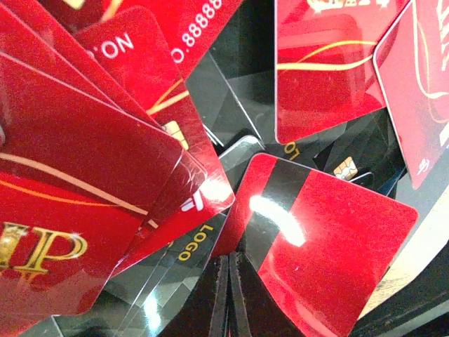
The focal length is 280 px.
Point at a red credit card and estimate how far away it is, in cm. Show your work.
Location: (323, 236)
Opposite edges: (227, 217), (379, 280)
Apparent size = sqrt((379 - 227)^2 + (280 - 217)^2) = 165 px
True size ≈ 5.2 cm
Distance = focal length * true size / apparent size = 280 * 5.2 / 165 = 8.8 cm
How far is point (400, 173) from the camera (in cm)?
12.1
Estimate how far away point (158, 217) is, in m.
0.07
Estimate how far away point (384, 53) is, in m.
0.08
